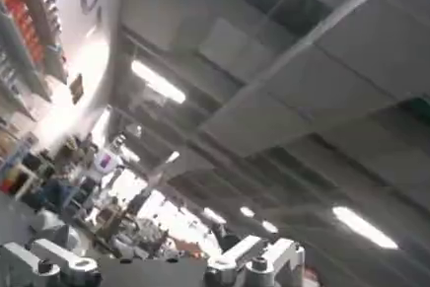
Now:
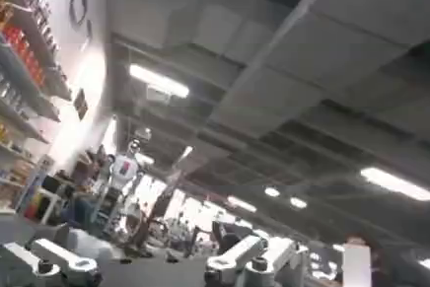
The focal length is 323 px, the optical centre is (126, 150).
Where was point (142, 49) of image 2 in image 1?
[148, 48]
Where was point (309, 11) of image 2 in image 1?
[313, 45]
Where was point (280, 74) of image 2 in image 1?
[275, 100]
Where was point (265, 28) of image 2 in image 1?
[270, 52]
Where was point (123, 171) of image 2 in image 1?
[103, 163]
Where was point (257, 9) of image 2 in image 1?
[266, 32]
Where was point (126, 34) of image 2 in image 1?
[135, 29]
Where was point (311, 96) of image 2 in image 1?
[300, 127]
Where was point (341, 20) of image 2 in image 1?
[342, 60]
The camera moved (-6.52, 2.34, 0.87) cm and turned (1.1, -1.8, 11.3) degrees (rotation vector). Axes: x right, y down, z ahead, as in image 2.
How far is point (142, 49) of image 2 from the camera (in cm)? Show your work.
Match in image 1: (148, 48)
Lens distortion: small
With the camera's turn undone = (148, 48) rotated by (-1.1, 1.8, -11.3) degrees = (138, 51)
Disparity in x = 138 - 142 = -4 px, too small to triangulate
Estimated depth ≈ 533.9 cm
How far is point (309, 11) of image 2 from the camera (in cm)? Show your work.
Match in image 1: (313, 45)
Lens distortion: small
With the camera's turn undone = (313, 45) rotated by (-1.1, 1.8, -11.3) degrees = (301, 14)
Disparity in x = 301 - 309 = -8 px, too small to triangulate
Estimated depth ≈ 283.8 cm
